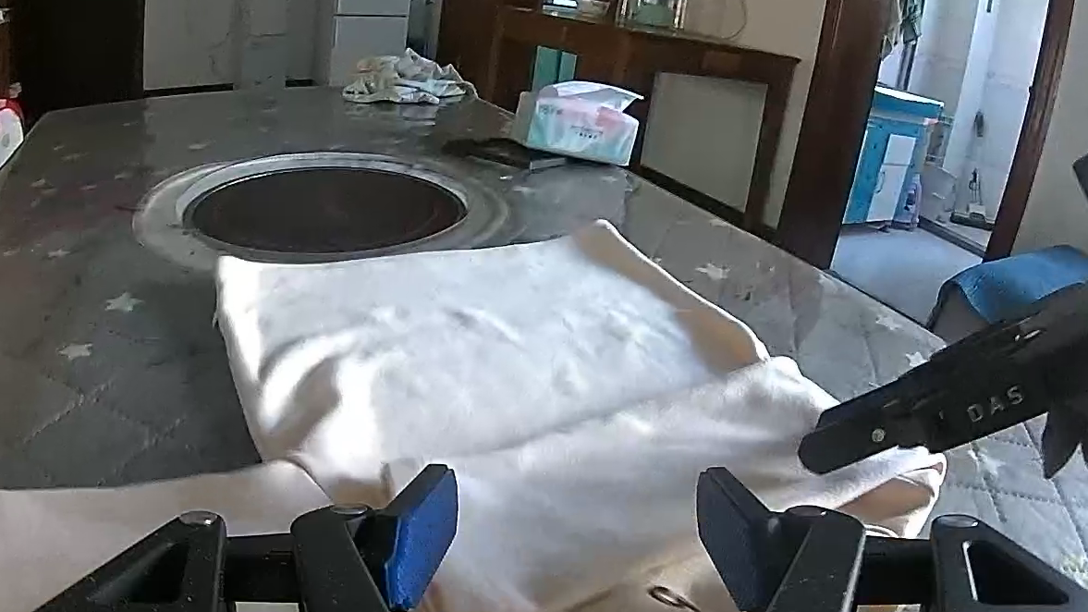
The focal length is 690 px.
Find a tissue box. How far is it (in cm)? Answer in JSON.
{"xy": [570, 116], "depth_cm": 70.2}
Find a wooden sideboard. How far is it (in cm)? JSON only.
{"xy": [617, 55], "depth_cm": 183.3}
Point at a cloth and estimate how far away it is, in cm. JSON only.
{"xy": [385, 79], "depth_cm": 95.3}
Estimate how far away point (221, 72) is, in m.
3.71
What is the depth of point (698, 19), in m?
2.46
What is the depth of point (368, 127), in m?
0.79
